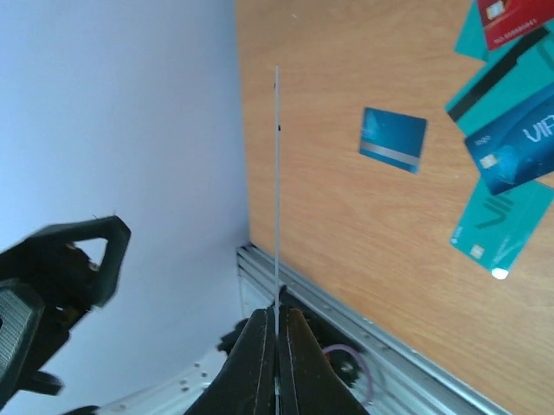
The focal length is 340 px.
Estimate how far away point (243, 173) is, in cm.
77.3
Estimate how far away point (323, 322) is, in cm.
52.2
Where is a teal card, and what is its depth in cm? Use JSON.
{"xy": [497, 225], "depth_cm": 27.5}
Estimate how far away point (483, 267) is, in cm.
29.2
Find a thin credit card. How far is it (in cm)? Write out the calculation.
Pixel: (391, 137)
Edges: (386, 163), (396, 113)
Apparent size = √((396 - 386)² + (163 - 113)²) = 51 px
True size ≈ 5.2 cm
Distance = focal length × true size / apparent size = 340 × 5.2 / 51 = 34.7 cm
